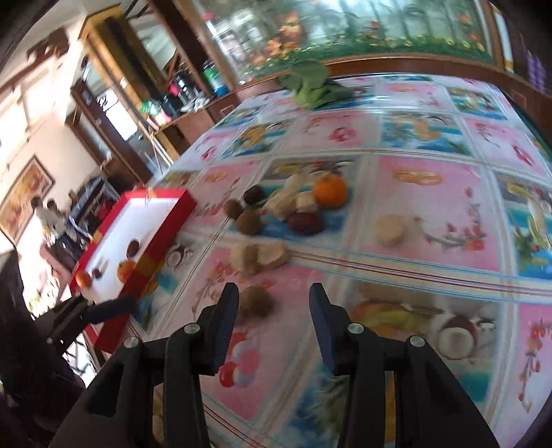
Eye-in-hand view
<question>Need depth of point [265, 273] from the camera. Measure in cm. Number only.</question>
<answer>17.5</answer>
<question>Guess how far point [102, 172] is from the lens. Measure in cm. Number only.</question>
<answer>333.2</answer>
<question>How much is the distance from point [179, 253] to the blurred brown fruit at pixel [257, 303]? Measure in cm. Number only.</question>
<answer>14.5</answer>
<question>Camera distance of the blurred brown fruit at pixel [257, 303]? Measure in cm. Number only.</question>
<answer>14.3</answer>
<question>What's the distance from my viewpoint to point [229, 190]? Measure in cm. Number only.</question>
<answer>28.3</answer>
